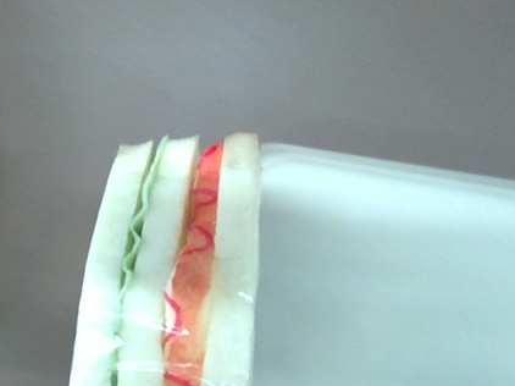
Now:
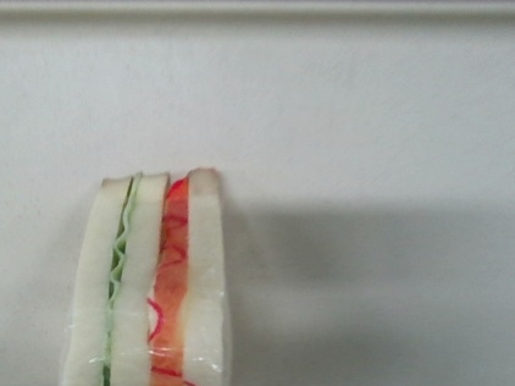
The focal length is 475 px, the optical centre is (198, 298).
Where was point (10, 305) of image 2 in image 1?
[335, 331]
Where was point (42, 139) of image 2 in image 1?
[394, 235]
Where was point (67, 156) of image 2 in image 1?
[407, 248]
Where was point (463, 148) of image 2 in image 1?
out of view
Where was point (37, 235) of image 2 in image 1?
[369, 291]
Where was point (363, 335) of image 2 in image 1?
out of view
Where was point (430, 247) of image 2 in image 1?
out of view
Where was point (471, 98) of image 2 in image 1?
out of view
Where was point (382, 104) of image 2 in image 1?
out of view
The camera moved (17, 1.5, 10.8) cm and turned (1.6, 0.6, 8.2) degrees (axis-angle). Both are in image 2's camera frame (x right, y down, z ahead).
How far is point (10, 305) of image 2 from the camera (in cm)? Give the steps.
Same point in image 1: (335, 331)
Lens distortion: small
With the camera's turn undone = (335, 331) rotated by (-1.6, -0.6, -8.2) degrees = (334, 325)
Disparity in x = 334 - 10 = 324 px
Pixels from centre = 334 - 198 = 136 px
Depth = (focal length × move right - pixels from centre × move ahead) / disparity = (475 × 17 - 136 × 10.8) / 324 = (8075 - 1468.8) / 324 = 6606.2 / 324 = 20.4 cm
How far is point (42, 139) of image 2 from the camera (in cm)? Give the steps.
Same point in image 1: (394, 235)
Lens distortion: small
With the camera's turn undone = (394, 235) rotated by (-1.6, -0.6, -8.2) degrees = (377, 222)
Disparity in x = 377 - 42 = 335 px
Pixels from centre = 377 - 198 = 179 px
Depth = (focal length × move right - pixels from centre × move ahead) / disparity = (475 × 17 - 179 × 10.8) / 335 = (8075 - 1933.2) / 335 = 6141.8 / 335 = 18.3 cm
